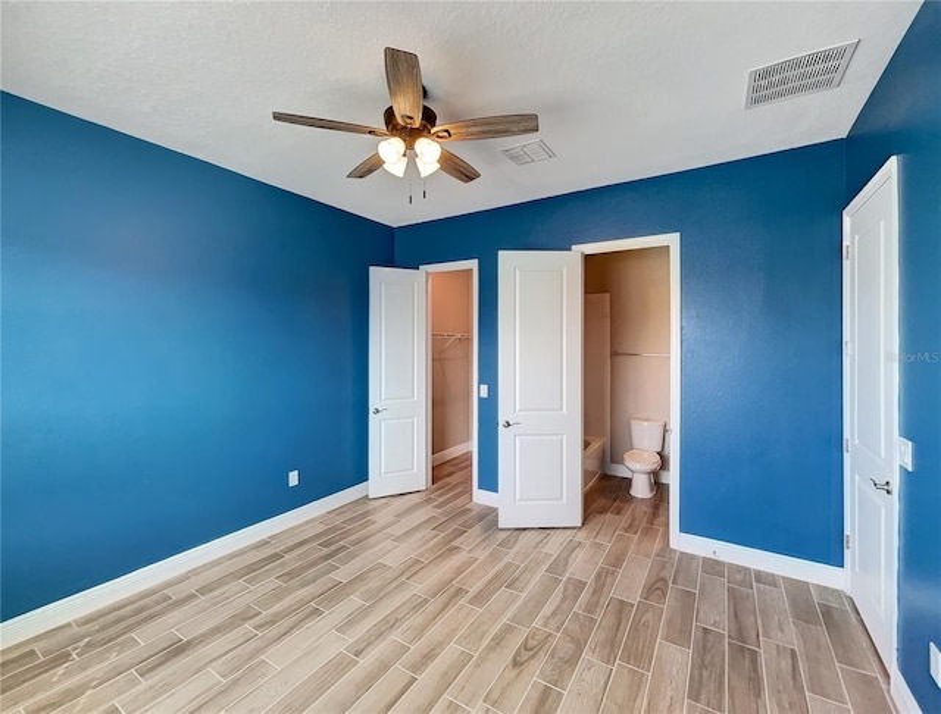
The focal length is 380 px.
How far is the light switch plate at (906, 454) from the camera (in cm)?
157.4
